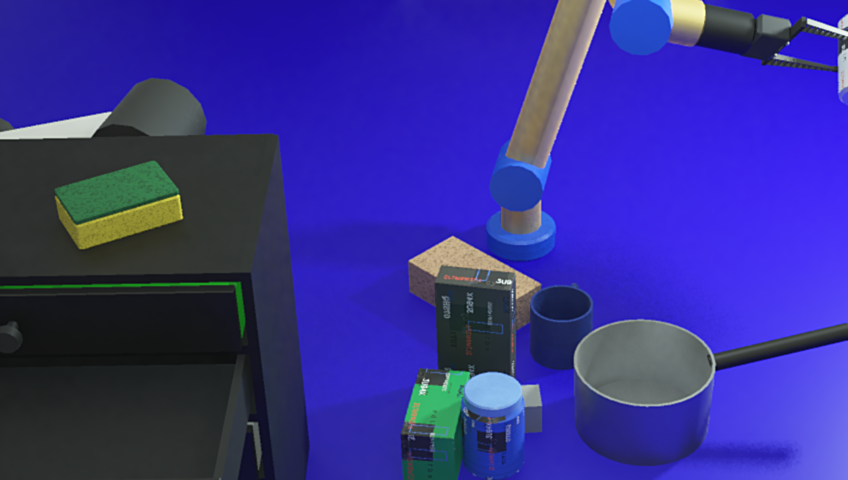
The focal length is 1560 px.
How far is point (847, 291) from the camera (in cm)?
216.0
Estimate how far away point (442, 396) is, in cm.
187.6
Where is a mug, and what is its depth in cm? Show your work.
Position in the image: (559, 324)
Edge pixels: (561, 285), (561, 369)
Apparent size = 369 - 285 = 84 px
Real size ~ 11.3 cm
Depth = focal length * real size / apparent size = 1560 * 11.3 / 84 = 209.9 cm
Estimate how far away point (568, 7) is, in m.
2.038
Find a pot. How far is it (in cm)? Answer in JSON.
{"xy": [660, 377], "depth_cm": 200.0}
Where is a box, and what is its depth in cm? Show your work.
Position in the image: (476, 320)
Edge pixels: (436, 322), (515, 322)
Apparent size = 515 - 436 = 79 px
Real size ~ 9.9 cm
Depth = focal length * real size / apparent size = 1560 * 9.9 / 79 = 195.5 cm
